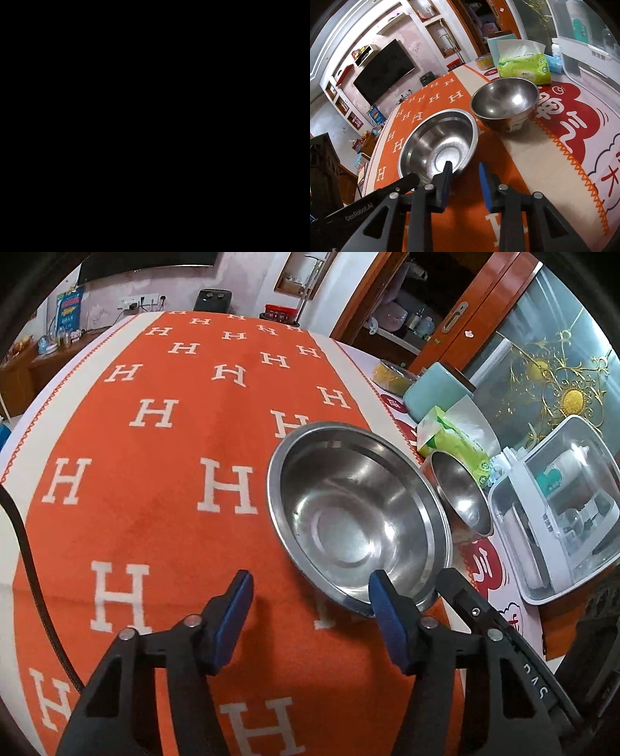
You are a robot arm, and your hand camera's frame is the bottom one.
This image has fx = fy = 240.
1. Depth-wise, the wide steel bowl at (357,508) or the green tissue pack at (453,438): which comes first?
wide steel bowl
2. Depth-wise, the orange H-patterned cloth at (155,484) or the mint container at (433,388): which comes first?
orange H-patterned cloth
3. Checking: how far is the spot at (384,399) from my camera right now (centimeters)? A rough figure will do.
39
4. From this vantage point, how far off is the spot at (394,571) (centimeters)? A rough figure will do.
18
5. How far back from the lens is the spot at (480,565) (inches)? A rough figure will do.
10
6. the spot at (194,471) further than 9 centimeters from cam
Yes
